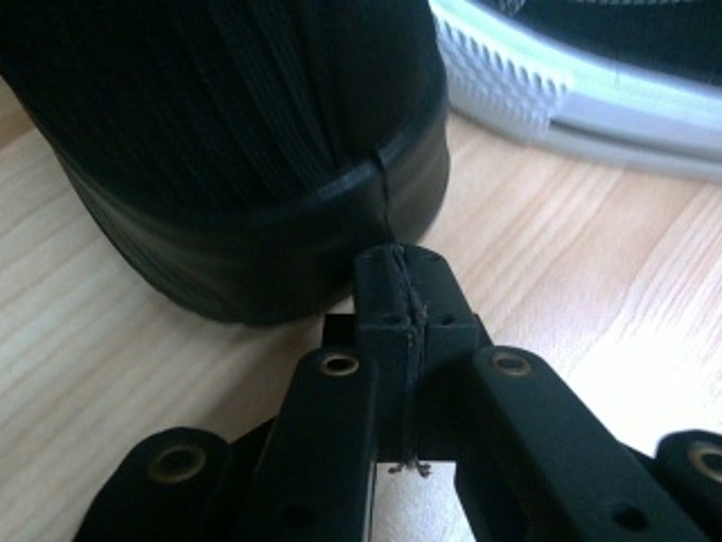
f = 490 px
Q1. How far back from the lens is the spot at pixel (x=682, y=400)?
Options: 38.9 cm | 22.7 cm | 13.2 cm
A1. 13.2 cm

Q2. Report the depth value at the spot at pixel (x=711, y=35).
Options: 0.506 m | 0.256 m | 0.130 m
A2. 0.130 m

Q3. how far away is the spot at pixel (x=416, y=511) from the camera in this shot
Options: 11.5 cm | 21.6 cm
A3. 11.5 cm

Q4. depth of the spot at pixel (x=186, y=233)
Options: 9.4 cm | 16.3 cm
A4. 9.4 cm

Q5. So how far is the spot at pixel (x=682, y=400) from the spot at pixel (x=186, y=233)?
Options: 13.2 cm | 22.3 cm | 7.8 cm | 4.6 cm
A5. 13.2 cm

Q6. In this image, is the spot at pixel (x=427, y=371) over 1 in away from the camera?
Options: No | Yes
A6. Yes

